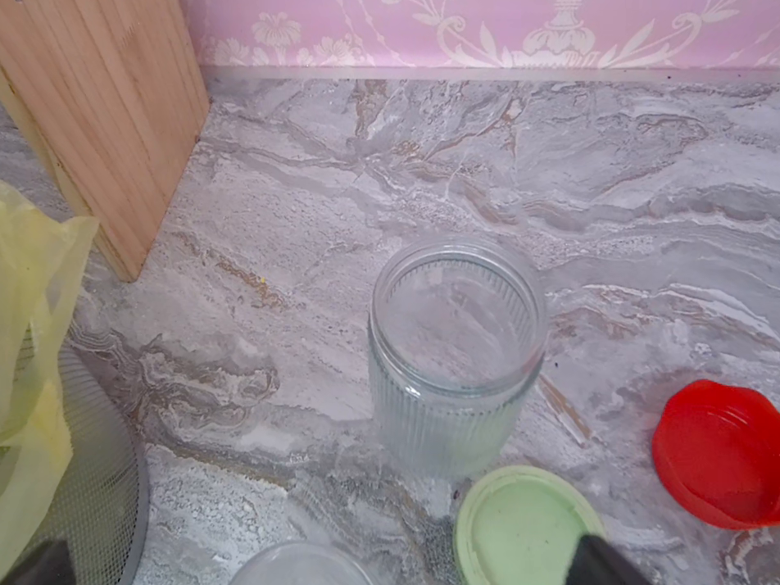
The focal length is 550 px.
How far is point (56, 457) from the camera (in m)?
0.21
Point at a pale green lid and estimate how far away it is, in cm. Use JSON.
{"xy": [527, 519], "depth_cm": 30.7}
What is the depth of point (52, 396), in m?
0.20
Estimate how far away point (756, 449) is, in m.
0.31
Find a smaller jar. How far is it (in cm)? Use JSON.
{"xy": [455, 324], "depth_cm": 24.2}
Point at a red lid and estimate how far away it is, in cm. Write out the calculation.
Location: (729, 451)
Edge pixels: (688, 510), (779, 412)
Size in pixels = √((779 - 688)² + (510 - 412)²) = 134 px
True size ≈ 7.4 cm
Distance = focal length × true size / size in pixels = 550 × 7.4 / 134 = 30.4 cm
